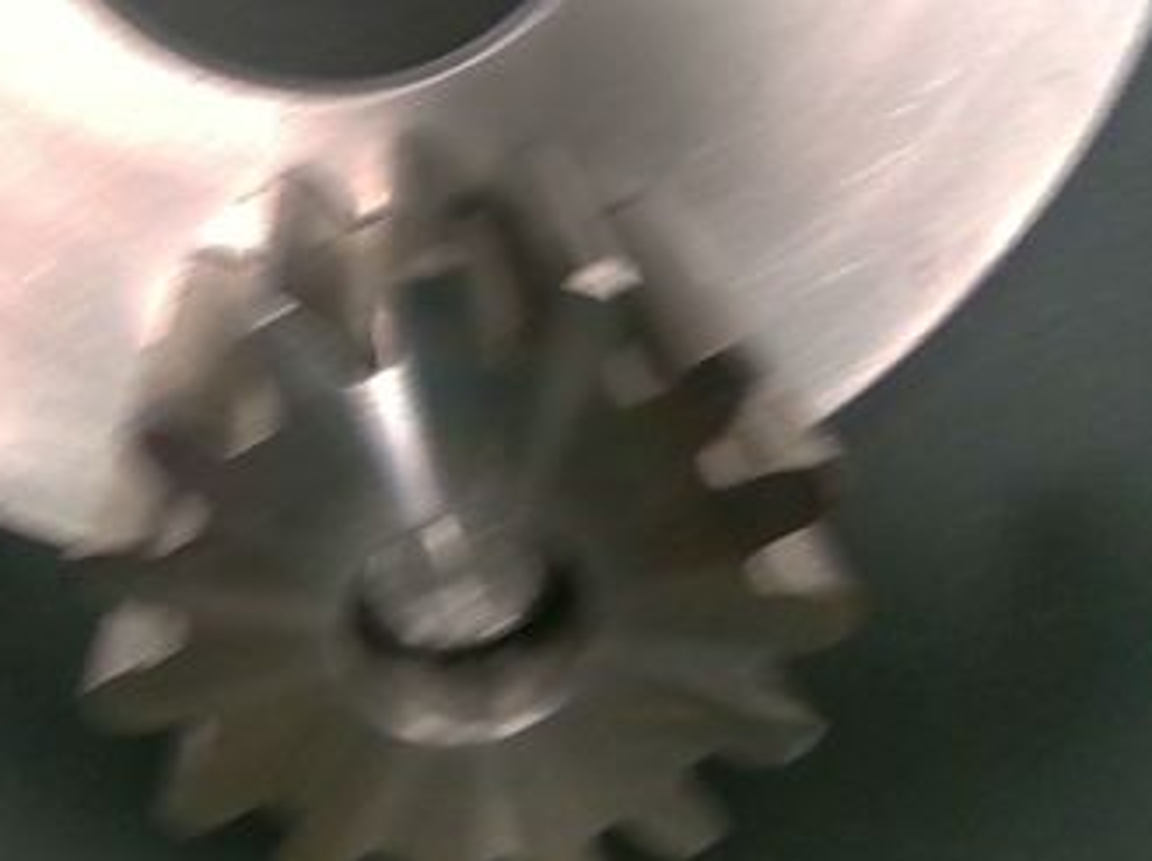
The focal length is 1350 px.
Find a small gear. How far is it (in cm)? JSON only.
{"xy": [456, 558], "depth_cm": 8.9}
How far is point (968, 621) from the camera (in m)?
0.125
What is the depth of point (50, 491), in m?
0.113
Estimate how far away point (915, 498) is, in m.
0.120
